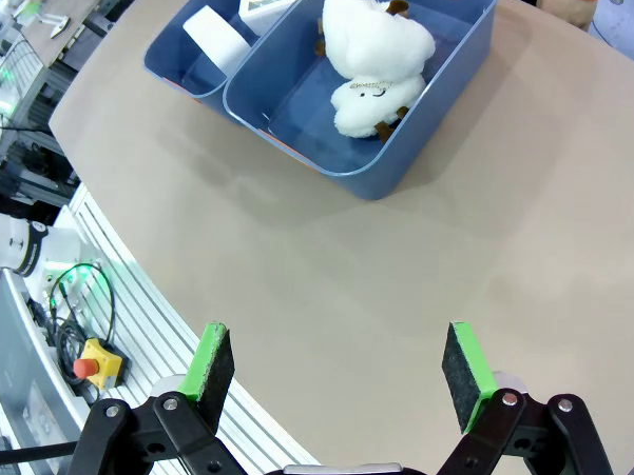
Q: Between pixel (148, 389) and pixel (397, 192), what's closest to the camera?
A: pixel (397, 192)
Q: Could you check which is nearer to the camera, pixel (557, 192) or pixel (114, 14)?
A: pixel (557, 192)
Q: How much distance separates the camera from pixel (353, 50)? A rough figure will do.
A: 0.33 m
Q: Say how far pixel (172, 419) is from pixel (397, 192). A rough figure will do.
A: 0.35 m
Q: How far into the scene is pixel (172, 419), counting from the camera? A rough figure will do.
A: 0.08 m
Q: What is the distance between the camera and pixel (89, 335)? A rough figure will do.
A: 0.73 m
Q: Between pixel (114, 14) and pixel (148, 389), how far is it? A rough figure will do.
A: 1.59 m
